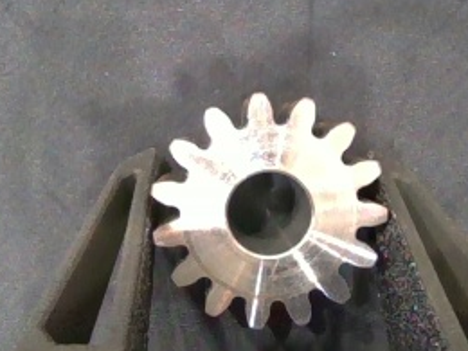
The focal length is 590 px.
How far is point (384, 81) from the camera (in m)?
0.124
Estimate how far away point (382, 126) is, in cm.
12.5
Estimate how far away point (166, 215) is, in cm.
11.2
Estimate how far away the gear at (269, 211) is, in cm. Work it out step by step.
Physical span ≈ 3.8 cm
Opposite edges: (213, 108), (312, 288)
Span in pixels = √((312 − 213)² + (288 − 108)²) = 205 px
Distance from the camera = focal length × physical span / span in pixels = 590 × 3.8 / 205 = 10.9 cm
